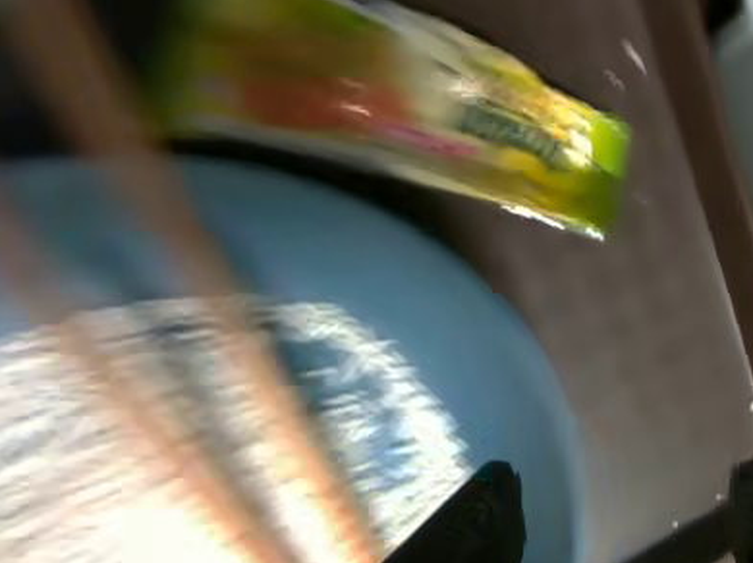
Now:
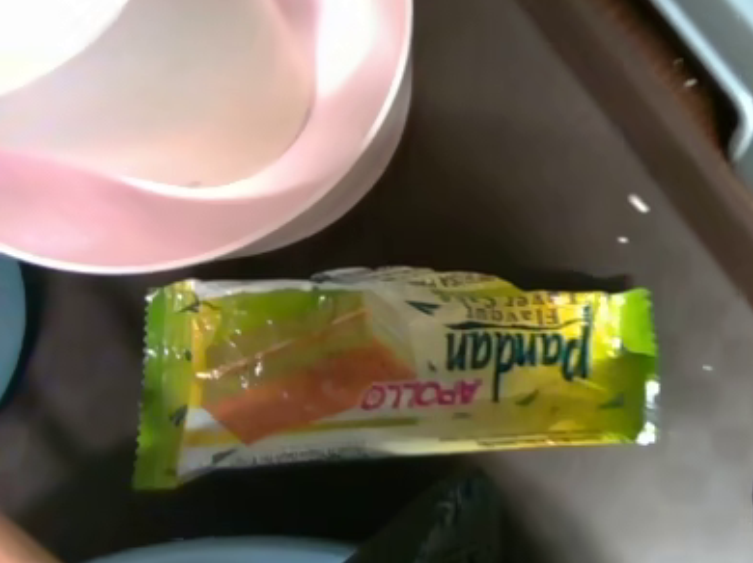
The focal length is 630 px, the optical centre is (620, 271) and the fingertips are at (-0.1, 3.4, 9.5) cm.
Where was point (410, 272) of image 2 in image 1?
[444, 33]
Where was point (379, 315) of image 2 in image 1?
[406, 62]
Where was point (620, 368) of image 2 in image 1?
[588, 177]
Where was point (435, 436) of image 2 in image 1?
[435, 173]
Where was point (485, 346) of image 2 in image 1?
[488, 121]
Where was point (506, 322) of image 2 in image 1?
[512, 108]
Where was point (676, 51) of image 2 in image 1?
out of view
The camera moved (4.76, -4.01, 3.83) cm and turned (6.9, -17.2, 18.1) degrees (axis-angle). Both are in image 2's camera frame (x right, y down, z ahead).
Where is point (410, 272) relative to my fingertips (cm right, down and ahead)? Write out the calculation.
Match in image 1: (444, 33)
Lens distortion: small
With the camera's turn undone = (444, 33) rotated by (-6.9, 17.2, -18.1) degrees = (589, 157)
Shift in x = 589 - 410 = 179 px
Pixels from centre = 589 - 620 = -31 px
Depth = (focal length * move right - pixels from centre * move ahead) / shift = (630 * 4.76 - (-31) * 3.83) / 179 = (2998.8 - (-118.73)) / 179 = 3117.53 / 179 = 17.4 cm
Right of the camera = (x - centre x) * depth / focal length = (410 - 620) * 17.4 / 630 = -5.8 cm
Down from the camera = (y - centre y) * depth / focal length = (272 - 271) * 17.4 / 630 = 0.0 cm
From the fingertips = (right, down, depth) - fingertips = (-5.8, 0.0, 17.4) - (-0.1, 3.4, 9.5) = (-5.7, -3.4, 7.9) cm
Between the fingers? no
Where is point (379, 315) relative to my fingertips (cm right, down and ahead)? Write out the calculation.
Match in image 1: (406, 62)
Lens distortion: small
With the camera's turn undone = (406, 62) rotated by (-6.9, 17.2, -18.1) degrees = (566, 194)
Shift in x = 566 - 379 = 187 px
Pixels from centre = 566 - 620 = -54 px
Depth = (focal length * move right - pixels from centre * move ahead) / shift = (630 * 4.76 - (-54) * 3.83) / 187 = (2998.8 - (-206.82)) / 187 = 3205.62 / 187 = 17.1 cm
Right of the camera = (x - centre x) * depth / focal length = (379 - 620) * 17.1 / 630 = -6.5 cm
Down from the camera = (y - centre y) * depth / focal length = (315 - 271) * 17.1 / 630 = 1.2 cm
From the fingertips = (right, down, depth) - fingertips = (-6.5, 1.2, 17.1) - (-0.1, 3.4, 9.5) = (-6.4, -2.2, 7.6) cm
Between the fingers? no
